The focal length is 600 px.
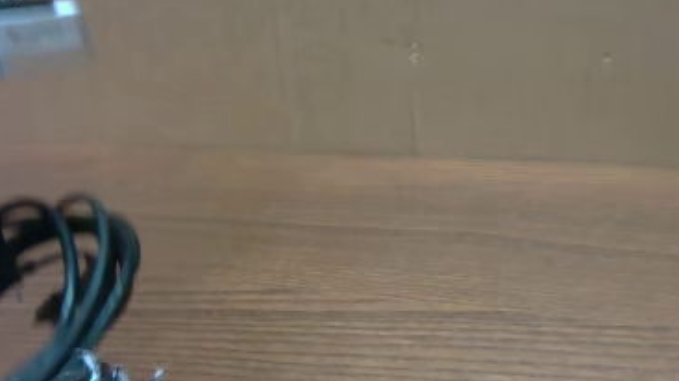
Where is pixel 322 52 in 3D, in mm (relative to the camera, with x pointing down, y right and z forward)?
(-147, -16, 649)

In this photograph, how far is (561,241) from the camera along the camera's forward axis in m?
0.468

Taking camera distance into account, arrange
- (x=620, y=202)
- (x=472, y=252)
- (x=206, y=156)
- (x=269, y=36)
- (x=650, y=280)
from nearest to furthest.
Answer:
1. (x=650, y=280)
2. (x=472, y=252)
3. (x=620, y=202)
4. (x=269, y=36)
5. (x=206, y=156)

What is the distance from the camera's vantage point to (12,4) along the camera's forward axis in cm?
25.3

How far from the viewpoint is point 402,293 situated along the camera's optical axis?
434 mm

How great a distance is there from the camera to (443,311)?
409 mm

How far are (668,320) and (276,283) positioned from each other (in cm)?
28.0

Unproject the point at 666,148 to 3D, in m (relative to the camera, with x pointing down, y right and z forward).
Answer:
(-0.041, 0.326, 0.556)

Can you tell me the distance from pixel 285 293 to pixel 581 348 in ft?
0.697

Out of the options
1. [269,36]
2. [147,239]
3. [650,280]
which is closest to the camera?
[650,280]

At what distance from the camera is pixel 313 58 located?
65.5cm

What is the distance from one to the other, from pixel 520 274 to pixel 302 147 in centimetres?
34.4

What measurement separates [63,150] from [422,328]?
1.879 feet

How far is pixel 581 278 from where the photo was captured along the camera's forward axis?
1.374 ft

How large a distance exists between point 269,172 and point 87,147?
0.887 feet

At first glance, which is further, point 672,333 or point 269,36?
point 269,36

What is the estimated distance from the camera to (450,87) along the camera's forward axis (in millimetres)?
613

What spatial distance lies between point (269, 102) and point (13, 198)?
275 mm

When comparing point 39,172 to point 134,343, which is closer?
point 134,343

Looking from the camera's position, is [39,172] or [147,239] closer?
[147,239]

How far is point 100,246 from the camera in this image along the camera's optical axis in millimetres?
273

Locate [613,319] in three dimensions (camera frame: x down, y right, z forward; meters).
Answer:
(0.085, 0.180, 0.375)

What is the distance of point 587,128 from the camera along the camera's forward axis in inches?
22.74
